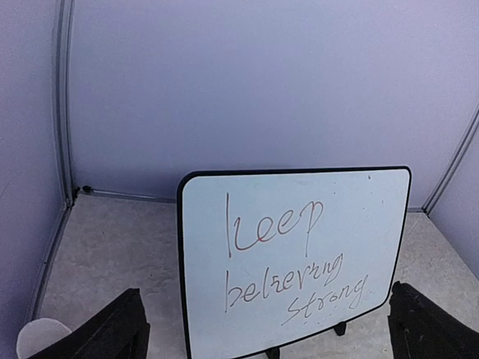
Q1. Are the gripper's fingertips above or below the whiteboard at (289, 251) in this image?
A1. The gripper's fingertips appear below the whiteboard at (289, 251) in the image.

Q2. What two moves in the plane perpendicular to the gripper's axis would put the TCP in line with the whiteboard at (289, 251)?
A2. You'd move 3.6cm right and 19.7cm down.

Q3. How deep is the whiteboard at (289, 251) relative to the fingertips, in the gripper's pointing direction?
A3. The whiteboard at (289, 251) is 23.4cm ahead.

